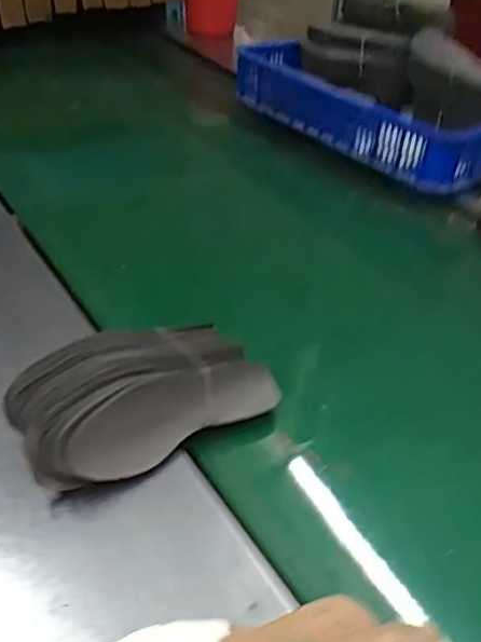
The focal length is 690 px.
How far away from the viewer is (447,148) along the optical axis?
127.4cm

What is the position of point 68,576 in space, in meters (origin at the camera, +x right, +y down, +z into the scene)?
(-0.143, 0.211, 0.546)

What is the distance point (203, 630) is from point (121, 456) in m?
0.204

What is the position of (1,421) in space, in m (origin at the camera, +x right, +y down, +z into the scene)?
(-0.244, 0.104, 0.704)

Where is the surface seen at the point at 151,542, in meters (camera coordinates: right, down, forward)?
(-0.078, 0.192, 0.580)

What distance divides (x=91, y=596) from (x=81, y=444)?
13.6cm

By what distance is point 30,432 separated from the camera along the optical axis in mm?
635

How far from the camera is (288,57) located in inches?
66.92

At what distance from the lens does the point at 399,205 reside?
4.329ft

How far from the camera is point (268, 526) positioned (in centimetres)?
62.7

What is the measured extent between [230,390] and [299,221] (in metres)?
1.067

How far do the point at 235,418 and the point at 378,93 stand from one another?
1.064 metres

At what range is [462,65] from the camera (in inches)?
55.83

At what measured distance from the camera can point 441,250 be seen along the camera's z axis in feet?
4.185

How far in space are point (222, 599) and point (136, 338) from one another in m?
0.293

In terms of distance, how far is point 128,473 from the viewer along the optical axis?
635 millimetres

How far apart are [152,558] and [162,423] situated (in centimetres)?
14.1

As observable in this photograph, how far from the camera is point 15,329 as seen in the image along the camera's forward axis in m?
0.865
